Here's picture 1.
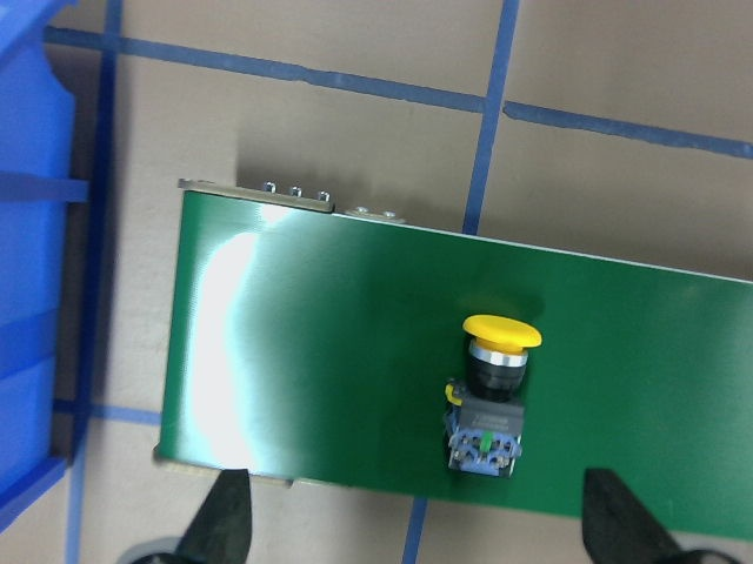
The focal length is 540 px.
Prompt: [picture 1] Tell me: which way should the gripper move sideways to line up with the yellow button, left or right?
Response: right

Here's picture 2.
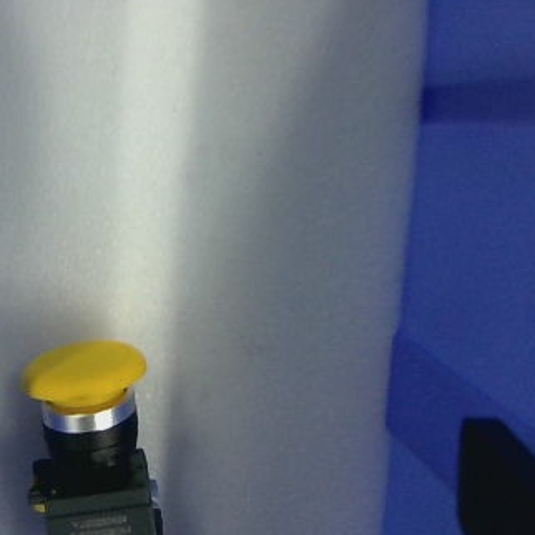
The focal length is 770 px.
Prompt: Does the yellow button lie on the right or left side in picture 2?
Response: left

